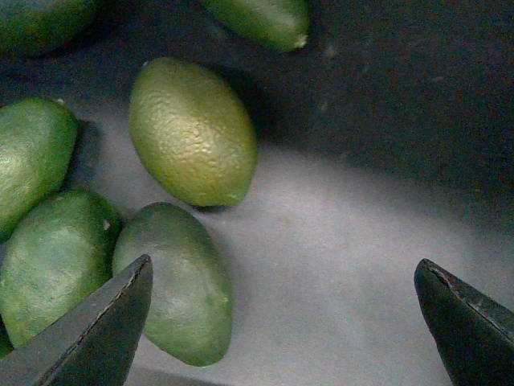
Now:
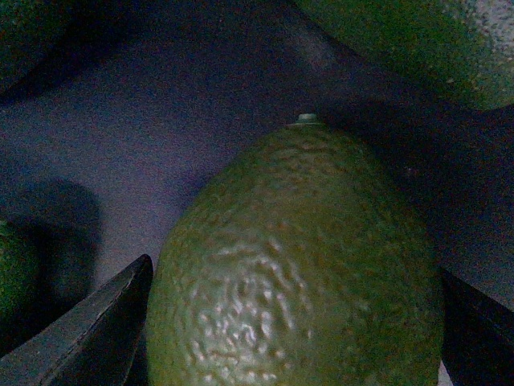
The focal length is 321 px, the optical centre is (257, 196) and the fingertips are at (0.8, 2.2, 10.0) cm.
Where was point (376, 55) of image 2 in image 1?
[238, 27]
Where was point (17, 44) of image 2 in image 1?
[65, 22]
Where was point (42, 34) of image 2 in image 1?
[81, 17]
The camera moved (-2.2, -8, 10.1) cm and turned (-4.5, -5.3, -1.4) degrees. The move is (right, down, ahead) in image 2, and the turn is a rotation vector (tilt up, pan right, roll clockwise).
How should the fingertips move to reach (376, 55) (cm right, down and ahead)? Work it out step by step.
In image 1: (238, 27)
Lens distortion: small
With the camera's turn undone = (238, 27) rotated by (4.5, 5.3, 1.4) degrees = (272, -7)
Parallax in x = 272 - 376 = -104 px
Pixels from centre = 272 - 257 = 15 px
Depth = (focal length * move right - pixels from centre * move ahead) / parallax = (321 * (-2.2) - 15 * 10.1) / (-104) = (-706.2 - 151.5) / (-104) = -857.7 / (-104) = 8.2 cm
Right of the camera = (x - centre x) * depth / focal length = (376 - 257) * 8.2 / 321 = 3.0 cm
Down from the camera = (y - centre y) * depth / focal length = (55 - 196) * 8.2 / 321 = -3.6 cm
Offset = (right, down, depth) - fingertips = (3.0, -3.6, 8.2) - (0.8, 2.2, 10.0) = (2.2, -5.8, -1.8) cm
Would closing now pinch that exact spot? no
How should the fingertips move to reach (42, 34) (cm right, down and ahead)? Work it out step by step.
In image 1: (81, 17)
Lens distortion: small
With the camera's turn undone = (81, 17) rotated by (4.5, 5.3, 1.4) degrees = (115, -12)
Parallax in x = 115 - 42 = 73 px
Pixels from centre = 115 - 257 = -142 px
Depth = (focal length * move right - pixels from centre * move ahead) / parallax = (321 * (-2.2) - (-142) * 10.1) / 73 = (-706.2 - (-1434.2)) / 73 = 728 / 73 = 10.0 cm
Right of the camera = (x - centre x) * depth / focal length = (42 - 257) * 10.0 / 321 = -6.7 cm
Down from the camera = (y - centre y) * depth / focal length = (34 - 196) * 10.0 / 321 = -5.0 cm
Offset = (right, down, depth) - fingertips = (-6.7, -5.0, 10.0) - (0.8, 2.2, 10.0) = (-7.5, -7.2, 0.0) cm
Would closing now pinch that exact spot? no
